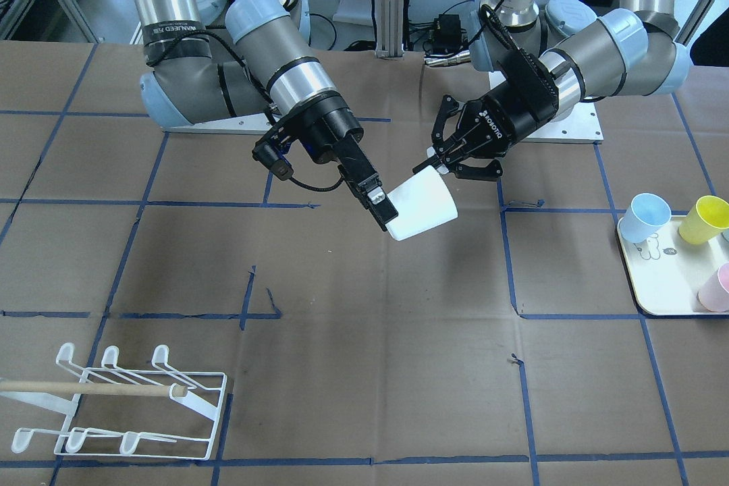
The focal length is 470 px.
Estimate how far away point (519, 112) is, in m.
0.573
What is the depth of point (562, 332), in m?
0.857
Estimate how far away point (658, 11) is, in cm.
66.5
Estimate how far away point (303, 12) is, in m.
0.940
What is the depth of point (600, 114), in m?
1.139
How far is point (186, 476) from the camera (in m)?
0.712
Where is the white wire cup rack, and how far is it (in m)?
(187, 426), 0.746 m
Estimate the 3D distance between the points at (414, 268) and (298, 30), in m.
0.468
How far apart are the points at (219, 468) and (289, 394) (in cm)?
14.3
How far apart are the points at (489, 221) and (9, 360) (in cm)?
87.6
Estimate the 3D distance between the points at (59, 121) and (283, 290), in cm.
68.3
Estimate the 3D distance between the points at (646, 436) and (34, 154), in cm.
131.2
